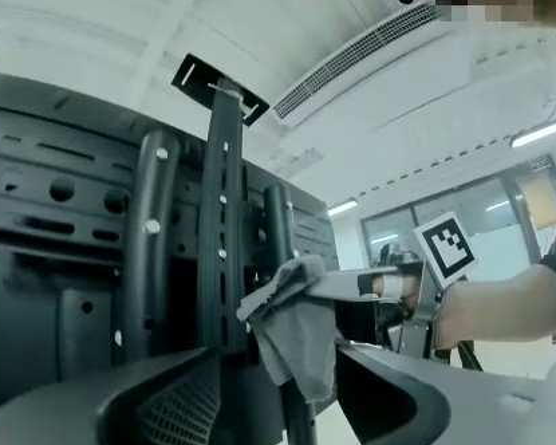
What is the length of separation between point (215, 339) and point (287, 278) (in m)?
0.137

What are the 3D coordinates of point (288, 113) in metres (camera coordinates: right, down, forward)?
(0.080, -0.836, 1.478)

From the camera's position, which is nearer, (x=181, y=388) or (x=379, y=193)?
(x=181, y=388)

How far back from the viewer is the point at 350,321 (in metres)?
0.218

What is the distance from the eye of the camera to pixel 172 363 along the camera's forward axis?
5.7cm

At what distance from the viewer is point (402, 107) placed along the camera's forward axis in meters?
1.424

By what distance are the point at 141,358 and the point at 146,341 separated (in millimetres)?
18

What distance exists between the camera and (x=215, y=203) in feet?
1.027

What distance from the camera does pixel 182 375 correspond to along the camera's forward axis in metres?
0.055

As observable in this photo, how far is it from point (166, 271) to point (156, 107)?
1.970m

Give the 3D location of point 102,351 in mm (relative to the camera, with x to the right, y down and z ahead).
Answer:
(-220, 152, 172)

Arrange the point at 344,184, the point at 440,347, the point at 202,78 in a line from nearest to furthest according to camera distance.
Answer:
the point at 440,347
the point at 202,78
the point at 344,184

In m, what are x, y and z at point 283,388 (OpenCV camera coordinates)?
(0.008, 0.258, 0.255)

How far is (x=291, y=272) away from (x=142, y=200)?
0.570 ft

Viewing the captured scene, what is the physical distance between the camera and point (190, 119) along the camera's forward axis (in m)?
1.741

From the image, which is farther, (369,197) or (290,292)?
(369,197)

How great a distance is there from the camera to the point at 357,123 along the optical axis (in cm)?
161.5

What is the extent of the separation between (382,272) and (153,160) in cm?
27.8

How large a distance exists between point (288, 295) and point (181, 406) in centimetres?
15.2

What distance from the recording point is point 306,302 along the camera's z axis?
19.8cm

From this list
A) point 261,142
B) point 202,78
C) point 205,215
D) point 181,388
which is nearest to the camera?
point 181,388

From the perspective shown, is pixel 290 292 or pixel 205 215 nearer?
pixel 290 292

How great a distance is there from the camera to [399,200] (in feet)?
10.870
